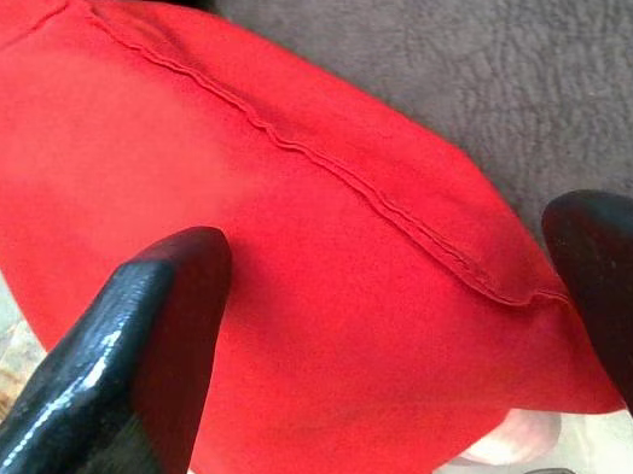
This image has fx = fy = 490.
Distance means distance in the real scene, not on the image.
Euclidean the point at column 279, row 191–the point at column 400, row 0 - 3 inches
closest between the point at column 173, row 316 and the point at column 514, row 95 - the point at column 173, row 316
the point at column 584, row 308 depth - 3 inches
